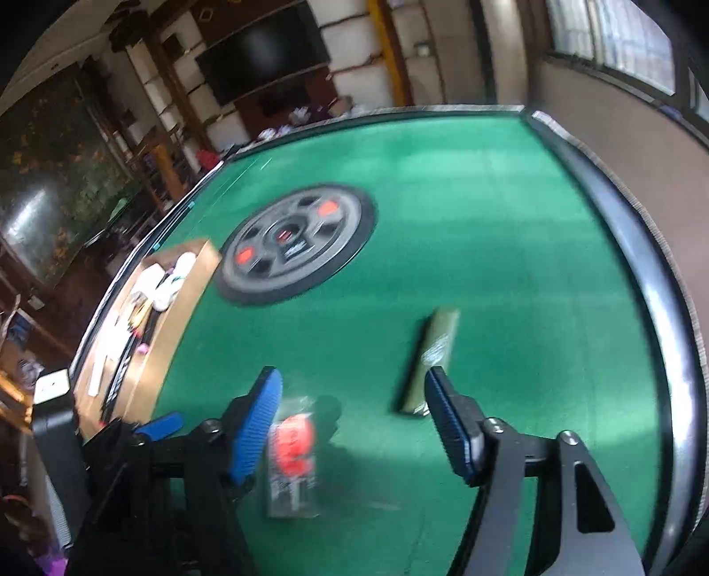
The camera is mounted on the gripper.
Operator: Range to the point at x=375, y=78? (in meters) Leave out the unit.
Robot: 1.719
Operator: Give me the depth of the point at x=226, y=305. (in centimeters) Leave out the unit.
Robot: 28.5
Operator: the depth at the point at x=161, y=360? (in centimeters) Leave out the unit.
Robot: 23.7
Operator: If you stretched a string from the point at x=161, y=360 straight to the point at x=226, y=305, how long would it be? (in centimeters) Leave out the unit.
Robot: 10.0
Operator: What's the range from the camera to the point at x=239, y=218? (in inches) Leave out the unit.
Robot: 16.3
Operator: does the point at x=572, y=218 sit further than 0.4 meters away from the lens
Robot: No
